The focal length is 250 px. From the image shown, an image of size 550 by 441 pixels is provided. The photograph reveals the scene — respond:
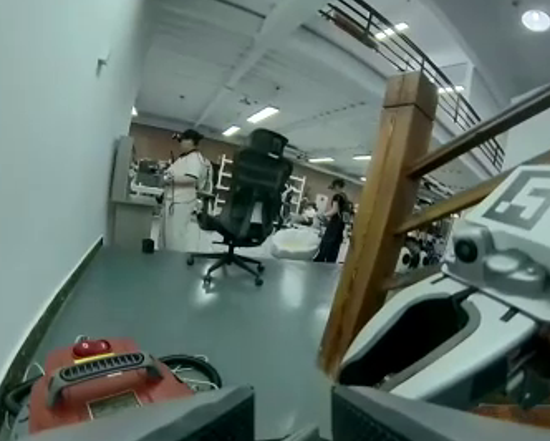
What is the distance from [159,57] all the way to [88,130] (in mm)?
2870

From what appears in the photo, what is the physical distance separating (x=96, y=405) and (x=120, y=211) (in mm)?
2482

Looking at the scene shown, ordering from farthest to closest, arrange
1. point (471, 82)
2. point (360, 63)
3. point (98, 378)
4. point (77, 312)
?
1. point (471, 82)
2. point (360, 63)
3. point (77, 312)
4. point (98, 378)

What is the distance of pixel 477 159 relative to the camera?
446.1 cm

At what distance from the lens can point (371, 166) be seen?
93.9 cm

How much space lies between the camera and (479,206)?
156 mm

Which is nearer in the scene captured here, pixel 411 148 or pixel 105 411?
pixel 105 411

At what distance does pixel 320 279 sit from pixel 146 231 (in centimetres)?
185.6

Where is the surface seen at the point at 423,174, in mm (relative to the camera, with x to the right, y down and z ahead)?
(534, -183, 838)

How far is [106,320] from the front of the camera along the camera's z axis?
1051mm

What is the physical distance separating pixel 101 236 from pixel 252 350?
1888mm

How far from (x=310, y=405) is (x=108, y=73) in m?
2.229

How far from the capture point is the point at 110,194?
2.223 meters

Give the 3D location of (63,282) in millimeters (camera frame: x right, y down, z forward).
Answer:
(-1142, 283, 1106)

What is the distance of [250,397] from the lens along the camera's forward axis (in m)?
0.088

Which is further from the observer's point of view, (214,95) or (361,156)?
(361,156)

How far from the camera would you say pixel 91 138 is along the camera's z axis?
145.2 cm

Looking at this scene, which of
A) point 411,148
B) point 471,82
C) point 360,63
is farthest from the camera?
point 471,82

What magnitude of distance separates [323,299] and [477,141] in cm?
160.1

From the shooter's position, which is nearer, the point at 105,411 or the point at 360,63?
the point at 105,411

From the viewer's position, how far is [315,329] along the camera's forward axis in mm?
1401

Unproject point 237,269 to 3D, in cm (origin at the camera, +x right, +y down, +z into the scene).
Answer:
(-35.1, 44.8, 228.7)

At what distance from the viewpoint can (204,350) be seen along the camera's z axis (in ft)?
3.283
